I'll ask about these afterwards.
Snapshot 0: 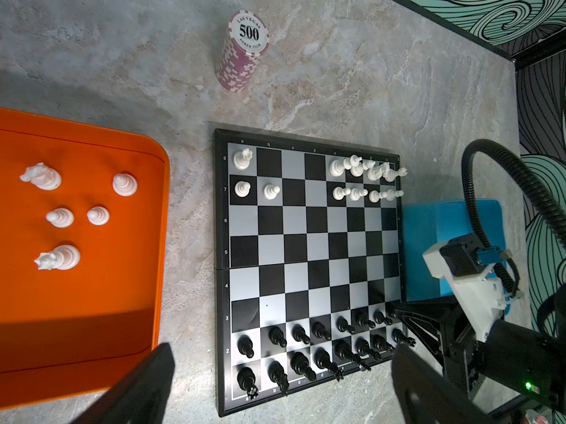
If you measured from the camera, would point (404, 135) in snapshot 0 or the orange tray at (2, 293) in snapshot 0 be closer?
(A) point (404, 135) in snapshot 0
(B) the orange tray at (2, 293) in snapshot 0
(B)
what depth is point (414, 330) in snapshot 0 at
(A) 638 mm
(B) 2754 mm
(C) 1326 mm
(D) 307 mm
(D)
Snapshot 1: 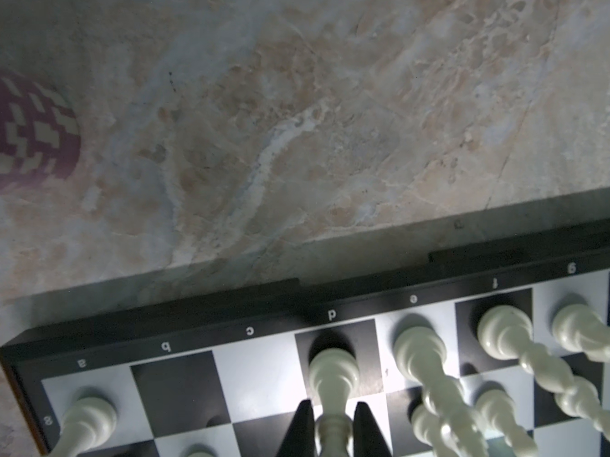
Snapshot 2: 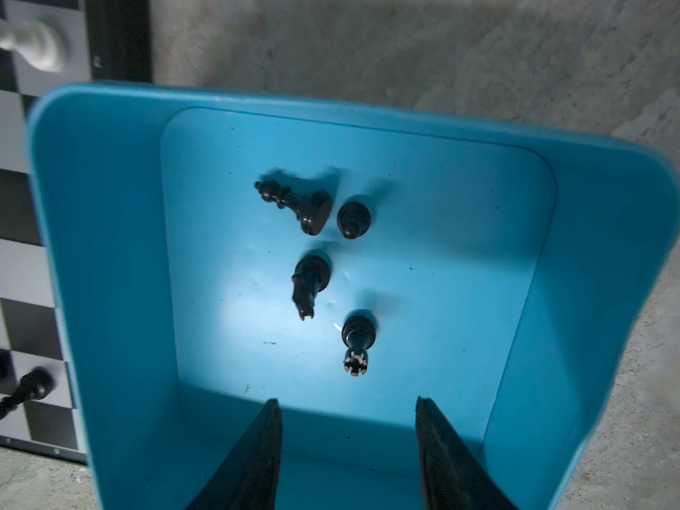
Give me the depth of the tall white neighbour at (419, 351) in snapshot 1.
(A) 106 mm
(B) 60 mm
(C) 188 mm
(A)
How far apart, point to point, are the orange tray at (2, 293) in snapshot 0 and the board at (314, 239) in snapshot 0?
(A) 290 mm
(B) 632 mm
(A)
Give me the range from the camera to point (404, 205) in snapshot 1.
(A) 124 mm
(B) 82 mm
(A)
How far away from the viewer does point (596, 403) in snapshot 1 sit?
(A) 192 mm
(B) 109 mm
(B)
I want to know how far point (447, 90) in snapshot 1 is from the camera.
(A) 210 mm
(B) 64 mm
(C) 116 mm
(C)
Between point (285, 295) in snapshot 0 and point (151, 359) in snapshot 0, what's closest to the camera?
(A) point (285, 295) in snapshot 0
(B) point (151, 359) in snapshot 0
(B)
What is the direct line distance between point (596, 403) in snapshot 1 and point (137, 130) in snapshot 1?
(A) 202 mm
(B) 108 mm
(A)
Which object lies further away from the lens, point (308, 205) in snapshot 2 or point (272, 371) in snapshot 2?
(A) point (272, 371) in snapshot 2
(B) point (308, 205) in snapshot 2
(A)
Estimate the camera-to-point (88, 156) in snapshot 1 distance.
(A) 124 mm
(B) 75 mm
(A)
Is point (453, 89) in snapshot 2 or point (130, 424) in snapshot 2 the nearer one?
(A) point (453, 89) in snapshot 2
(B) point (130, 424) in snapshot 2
(A)
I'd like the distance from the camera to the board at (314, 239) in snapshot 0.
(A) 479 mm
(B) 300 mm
(B)
